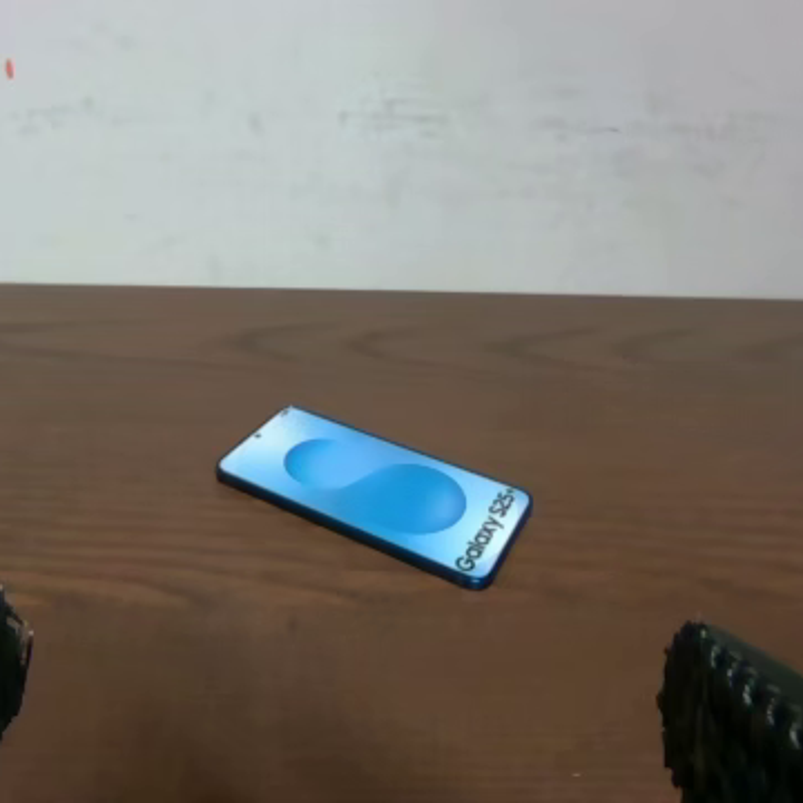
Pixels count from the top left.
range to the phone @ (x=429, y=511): 37.1 centimeters
